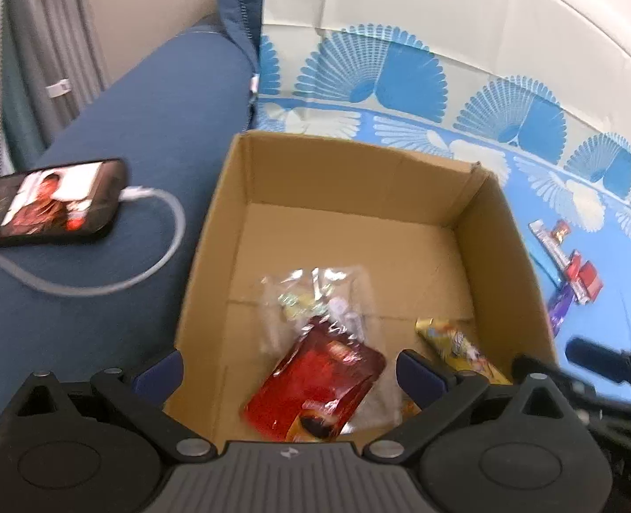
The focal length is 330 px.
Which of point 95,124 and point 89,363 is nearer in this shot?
point 89,363

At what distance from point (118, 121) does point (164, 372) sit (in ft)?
0.92

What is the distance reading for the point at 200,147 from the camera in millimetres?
303

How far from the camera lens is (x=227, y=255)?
0.962 feet

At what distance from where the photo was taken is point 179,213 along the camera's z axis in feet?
0.67

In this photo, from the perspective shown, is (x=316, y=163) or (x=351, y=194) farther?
(x=351, y=194)

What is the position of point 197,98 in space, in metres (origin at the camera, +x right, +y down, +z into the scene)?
(-0.133, -0.184, 0.331)

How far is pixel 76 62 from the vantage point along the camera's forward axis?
0.52 m

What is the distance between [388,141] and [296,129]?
0.513 feet

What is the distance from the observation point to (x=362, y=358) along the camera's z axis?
0.27m

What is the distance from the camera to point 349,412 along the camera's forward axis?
246 millimetres

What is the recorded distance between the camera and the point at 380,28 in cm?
42.7

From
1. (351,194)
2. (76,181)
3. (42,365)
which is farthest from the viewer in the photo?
(351,194)

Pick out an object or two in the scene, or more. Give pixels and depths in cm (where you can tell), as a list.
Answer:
- white charging cable (160, 260)
- yellow packet (460, 352): 26.4 cm
- open cardboard box (500, 260): 29.8 cm
- clear packet (319, 299)
- phone (45, 204): 17.8 cm
- red pouch (316, 388): 25.0 cm

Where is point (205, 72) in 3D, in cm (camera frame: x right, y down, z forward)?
(-13.9, -24.3, 36.5)

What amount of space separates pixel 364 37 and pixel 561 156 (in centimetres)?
47.4

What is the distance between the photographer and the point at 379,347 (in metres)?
0.30

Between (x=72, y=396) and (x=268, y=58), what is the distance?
1.719ft
